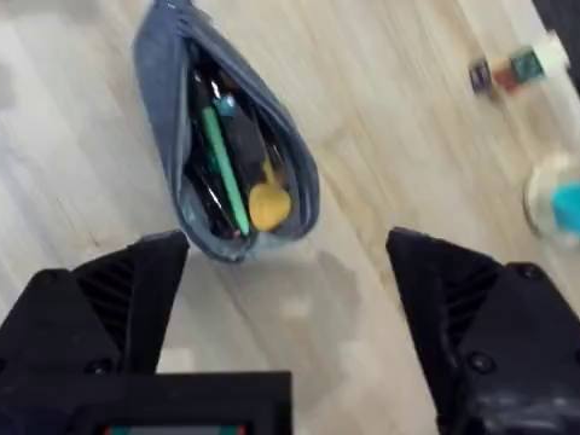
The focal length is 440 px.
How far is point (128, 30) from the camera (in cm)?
39.9
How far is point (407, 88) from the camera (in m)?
0.456
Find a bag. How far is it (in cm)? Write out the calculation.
Location: (178, 38)
Edge pixels: (157, 146), (277, 101)
Apparent size = sqrt((277 - 157)^2 + (146 - 101)^2) = 128 px
True size ≈ 10.0 cm
Distance = focal length * true size / apparent size = 440 * 10.0 / 128 = 34.4 cm
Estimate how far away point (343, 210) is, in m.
0.434
